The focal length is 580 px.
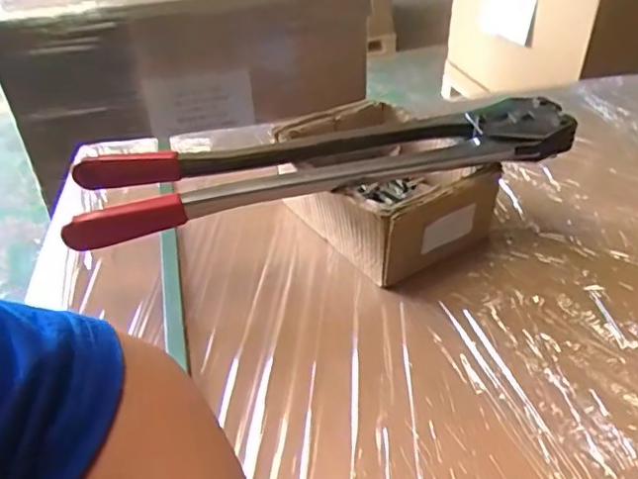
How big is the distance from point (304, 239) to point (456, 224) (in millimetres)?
160

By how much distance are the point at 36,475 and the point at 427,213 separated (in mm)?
409

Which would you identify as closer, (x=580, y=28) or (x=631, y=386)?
(x=631, y=386)

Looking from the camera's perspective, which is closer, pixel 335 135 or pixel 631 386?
pixel 631 386

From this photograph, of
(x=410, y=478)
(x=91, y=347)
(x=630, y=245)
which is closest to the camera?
(x=91, y=347)

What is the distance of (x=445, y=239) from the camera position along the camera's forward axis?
572mm

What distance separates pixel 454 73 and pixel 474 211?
233.4 centimetres

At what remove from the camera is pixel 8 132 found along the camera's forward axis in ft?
7.628

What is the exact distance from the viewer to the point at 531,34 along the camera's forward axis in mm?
2190

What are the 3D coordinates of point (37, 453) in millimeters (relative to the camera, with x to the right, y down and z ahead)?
(-88, 67, 181)

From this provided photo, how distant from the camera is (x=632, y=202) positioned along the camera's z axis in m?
0.646

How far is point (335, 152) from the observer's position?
585 millimetres

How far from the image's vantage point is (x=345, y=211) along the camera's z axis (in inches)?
21.66

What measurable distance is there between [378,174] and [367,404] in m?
0.212

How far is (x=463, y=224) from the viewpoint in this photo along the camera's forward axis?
578 millimetres

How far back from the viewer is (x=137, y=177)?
1.850ft

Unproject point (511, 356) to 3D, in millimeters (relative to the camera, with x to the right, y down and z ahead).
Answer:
(163, 99, 489)

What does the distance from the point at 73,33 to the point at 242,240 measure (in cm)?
90.8

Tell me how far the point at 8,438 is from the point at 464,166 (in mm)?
473

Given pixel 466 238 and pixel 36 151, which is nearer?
pixel 466 238

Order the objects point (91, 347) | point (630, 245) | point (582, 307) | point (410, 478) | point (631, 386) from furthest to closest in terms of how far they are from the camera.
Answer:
point (630, 245), point (582, 307), point (631, 386), point (410, 478), point (91, 347)

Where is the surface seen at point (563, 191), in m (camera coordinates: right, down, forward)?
(0.285, -0.056, 0.674)

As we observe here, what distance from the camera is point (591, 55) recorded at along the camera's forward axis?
2112mm
